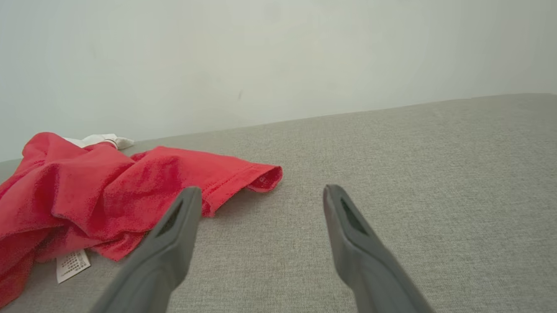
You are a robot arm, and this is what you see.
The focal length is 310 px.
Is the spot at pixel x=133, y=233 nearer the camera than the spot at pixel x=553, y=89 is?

Yes

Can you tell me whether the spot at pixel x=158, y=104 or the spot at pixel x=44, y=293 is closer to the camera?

spot at pixel x=44, y=293

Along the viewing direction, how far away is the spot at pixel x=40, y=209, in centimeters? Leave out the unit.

20.9

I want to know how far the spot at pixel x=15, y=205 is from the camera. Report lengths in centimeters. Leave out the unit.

20.3

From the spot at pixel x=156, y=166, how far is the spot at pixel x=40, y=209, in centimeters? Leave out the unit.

8.5

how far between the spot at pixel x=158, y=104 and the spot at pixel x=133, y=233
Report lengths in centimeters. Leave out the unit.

47.1

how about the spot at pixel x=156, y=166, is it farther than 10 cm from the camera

Yes

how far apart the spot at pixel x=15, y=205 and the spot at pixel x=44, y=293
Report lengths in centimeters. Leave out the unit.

7.4

